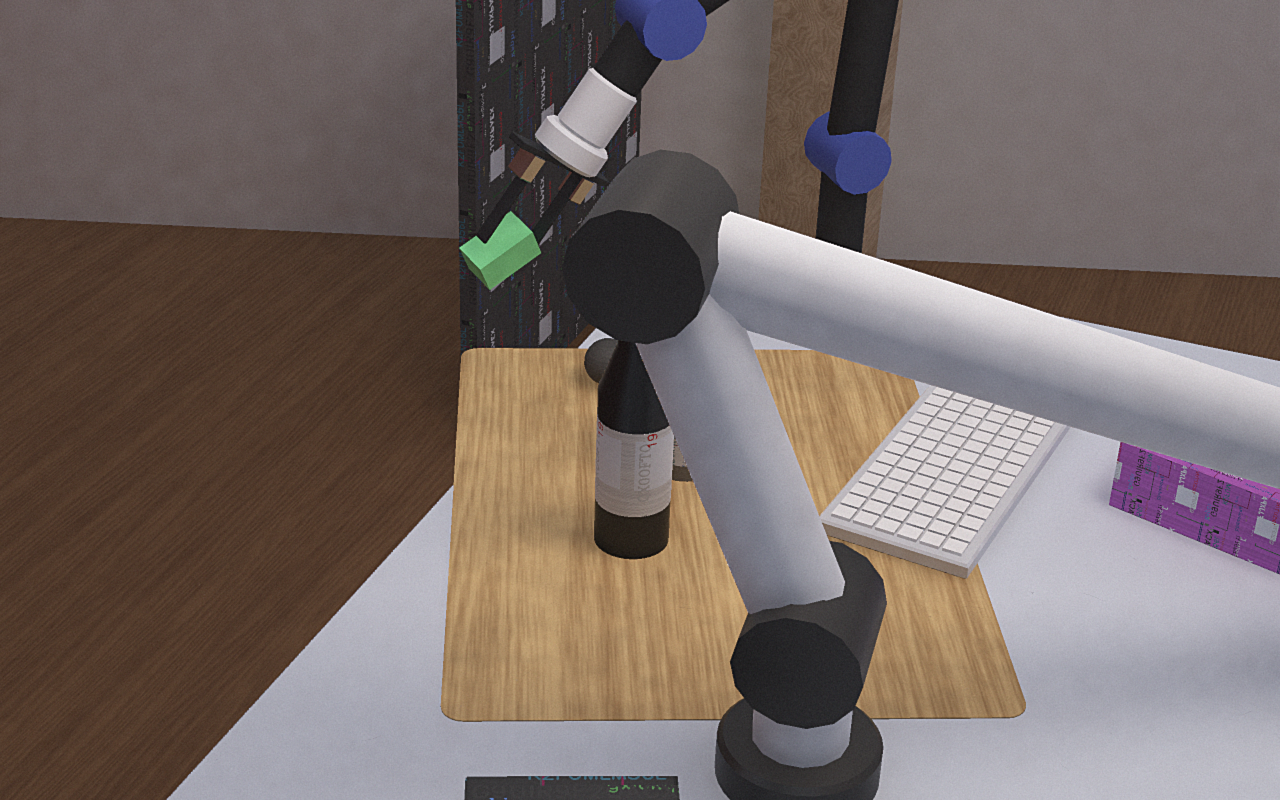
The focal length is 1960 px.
The distance between the lens and the block at column 501, row 251 is 5.7 feet.
The distance between the lens and the bottle at column 631, row 460 is 4.9 feet.
The distance between the lens and the keyboard at column 943, row 481 is 5.3 feet.
The distance between the lens and point column 656, row 341 is 3.7 feet.
The distance between the lens and point column 62, row 745 is 9.0 feet.
The distance between the lens and point column 888, row 545 is 5.1 feet.
The distance between the lens and point column 1234, row 26 is 12.8 feet.
When point column 987, row 160 and point column 722, row 480 are compared by distance to the camera, the closer is point column 722, row 480.
